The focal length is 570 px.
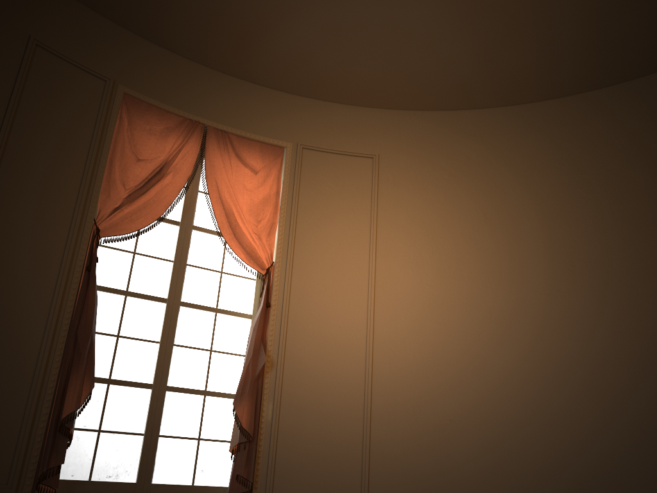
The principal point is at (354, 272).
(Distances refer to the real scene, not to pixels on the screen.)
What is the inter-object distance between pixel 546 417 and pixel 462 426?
0.59 metres

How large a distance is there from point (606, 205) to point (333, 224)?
6.96 ft

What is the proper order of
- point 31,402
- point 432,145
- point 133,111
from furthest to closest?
point 432,145
point 133,111
point 31,402

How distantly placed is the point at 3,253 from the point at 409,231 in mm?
2852

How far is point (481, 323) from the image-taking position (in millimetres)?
4338

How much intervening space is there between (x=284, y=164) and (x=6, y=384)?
255 cm

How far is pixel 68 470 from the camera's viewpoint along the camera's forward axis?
3.53m

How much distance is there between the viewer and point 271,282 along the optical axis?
435cm

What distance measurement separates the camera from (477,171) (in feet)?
15.8

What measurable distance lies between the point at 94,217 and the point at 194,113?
3.70ft

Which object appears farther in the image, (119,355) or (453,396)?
(453,396)

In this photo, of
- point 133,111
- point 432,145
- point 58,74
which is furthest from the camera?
point 432,145

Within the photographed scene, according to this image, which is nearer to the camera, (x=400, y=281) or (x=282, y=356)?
(x=282, y=356)

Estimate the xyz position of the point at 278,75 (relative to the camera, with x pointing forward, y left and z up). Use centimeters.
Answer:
(474, 64, 164)

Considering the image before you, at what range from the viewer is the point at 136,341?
3963mm

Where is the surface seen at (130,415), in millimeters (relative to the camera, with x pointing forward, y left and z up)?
(3801, 1498, -954)

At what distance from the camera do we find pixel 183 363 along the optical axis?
4.08 meters

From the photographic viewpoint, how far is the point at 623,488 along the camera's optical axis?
3.68 meters

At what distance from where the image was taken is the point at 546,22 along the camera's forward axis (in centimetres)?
409

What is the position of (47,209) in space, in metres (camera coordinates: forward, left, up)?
(3.62, 1.95, 0.40)

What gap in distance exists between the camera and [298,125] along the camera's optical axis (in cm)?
486

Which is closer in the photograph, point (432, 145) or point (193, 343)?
point (193, 343)

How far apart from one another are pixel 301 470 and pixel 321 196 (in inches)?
84.0
